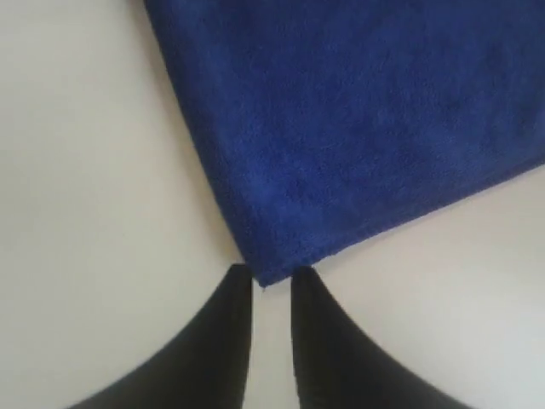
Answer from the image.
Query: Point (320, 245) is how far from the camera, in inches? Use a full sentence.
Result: The distance from the camera to point (320, 245) is 7.8 in.
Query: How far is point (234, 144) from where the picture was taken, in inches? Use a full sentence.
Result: The estimated depth of point (234, 144) from the camera is 7.5 in.
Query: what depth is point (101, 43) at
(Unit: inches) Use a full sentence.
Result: The distance from the camera to point (101, 43) is 7.5 in.
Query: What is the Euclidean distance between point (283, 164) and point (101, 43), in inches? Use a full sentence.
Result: The 3D distance between point (283, 164) and point (101, 43) comes to 3.8 in.
